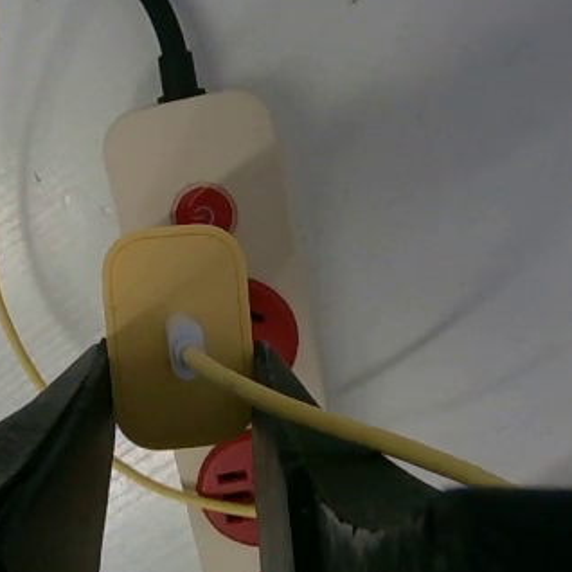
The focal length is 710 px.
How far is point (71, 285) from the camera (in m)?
0.223
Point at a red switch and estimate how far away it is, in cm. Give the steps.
Pixel: (204, 202)
Edges: (174, 201), (237, 210)
Size in the image = √((237 - 174)² + (210 - 201)²) = 64 px
Real size ≈ 1.7 cm
Distance = focal length · real size / size in the image = 710 · 1.7 / 64 = 18.9 cm
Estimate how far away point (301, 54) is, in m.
0.207
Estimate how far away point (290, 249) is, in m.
0.190
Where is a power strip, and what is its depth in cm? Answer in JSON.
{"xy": [187, 160], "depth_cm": 18.5}
